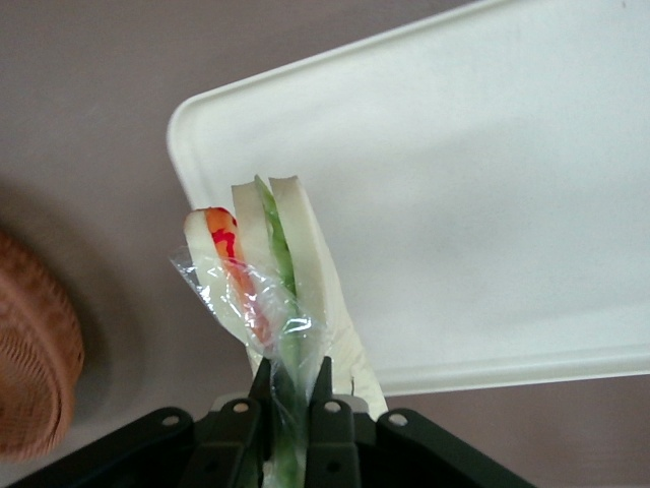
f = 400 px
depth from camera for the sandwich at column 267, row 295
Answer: 14.9 cm
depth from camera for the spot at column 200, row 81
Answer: 26.4 cm
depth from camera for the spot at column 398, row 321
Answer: 31.2 cm
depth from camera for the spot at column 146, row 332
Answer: 36.7 cm
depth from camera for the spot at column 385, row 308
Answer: 30.9 cm
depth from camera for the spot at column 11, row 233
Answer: 34.6 cm
